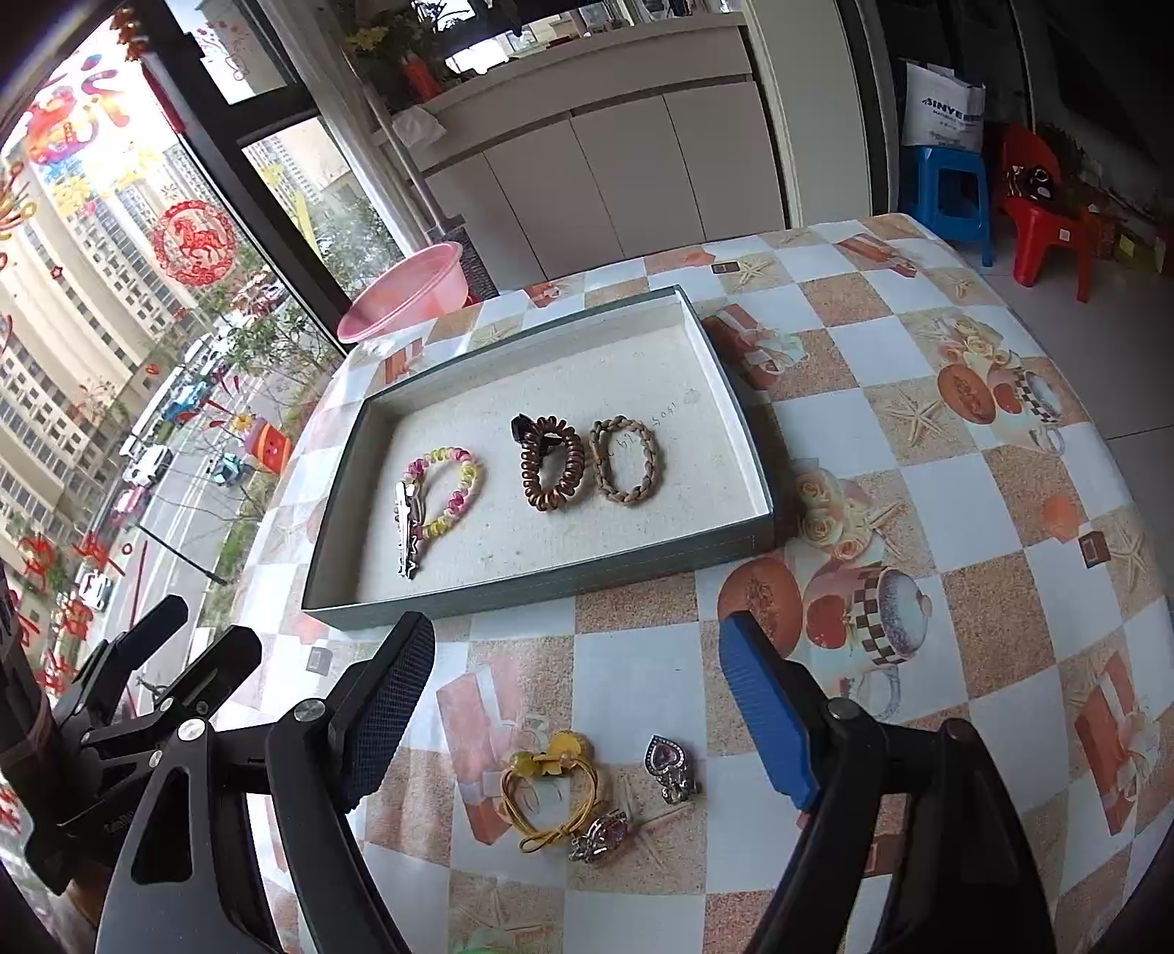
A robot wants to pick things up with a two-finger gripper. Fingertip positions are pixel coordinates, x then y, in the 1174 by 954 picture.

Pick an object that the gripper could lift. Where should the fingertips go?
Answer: [[507, 749], [640, 842]]

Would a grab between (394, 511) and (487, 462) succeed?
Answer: Yes

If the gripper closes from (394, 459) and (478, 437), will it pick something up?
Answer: No

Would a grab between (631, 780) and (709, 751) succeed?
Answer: Yes

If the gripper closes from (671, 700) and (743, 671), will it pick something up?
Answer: No

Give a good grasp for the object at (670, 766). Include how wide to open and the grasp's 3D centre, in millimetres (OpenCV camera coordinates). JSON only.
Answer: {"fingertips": [[628, 780], [712, 754]], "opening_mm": 39, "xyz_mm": [42, 117, 170]}

